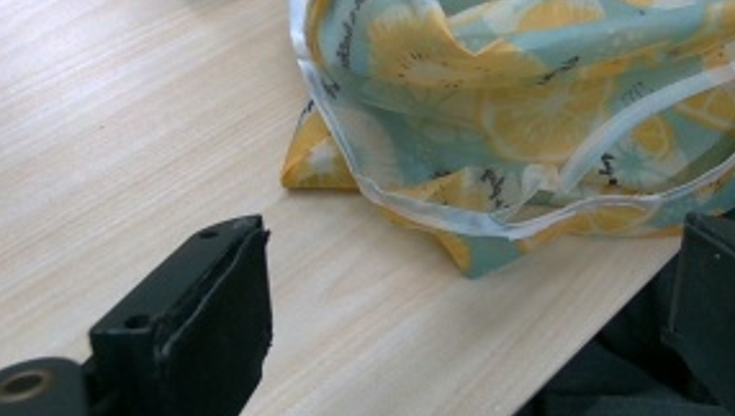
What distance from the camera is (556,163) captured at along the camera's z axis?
0.597ft

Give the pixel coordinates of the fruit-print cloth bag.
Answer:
(602, 62)

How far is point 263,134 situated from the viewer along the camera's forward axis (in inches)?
8.91

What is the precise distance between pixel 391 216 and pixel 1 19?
0.21 m

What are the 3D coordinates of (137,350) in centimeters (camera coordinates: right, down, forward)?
(-2.7, 1.7, 6.9)

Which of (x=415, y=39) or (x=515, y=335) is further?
(x=515, y=335)

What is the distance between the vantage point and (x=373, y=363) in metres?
0.18

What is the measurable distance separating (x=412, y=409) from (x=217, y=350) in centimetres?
10.1

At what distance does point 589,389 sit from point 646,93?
123 mm

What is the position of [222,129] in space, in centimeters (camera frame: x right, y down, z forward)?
(-5.7, -3.1, 22.9)

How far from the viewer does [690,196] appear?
17.4cm

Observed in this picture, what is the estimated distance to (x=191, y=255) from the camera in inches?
3.51

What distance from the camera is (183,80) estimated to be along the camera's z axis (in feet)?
0.80

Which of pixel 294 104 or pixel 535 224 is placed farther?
pixel 294 104

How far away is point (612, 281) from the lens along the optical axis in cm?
18.6

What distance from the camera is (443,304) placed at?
185mm

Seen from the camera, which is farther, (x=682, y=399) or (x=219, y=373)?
(x=682, y=399)

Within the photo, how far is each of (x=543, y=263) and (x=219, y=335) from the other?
0.14 meters
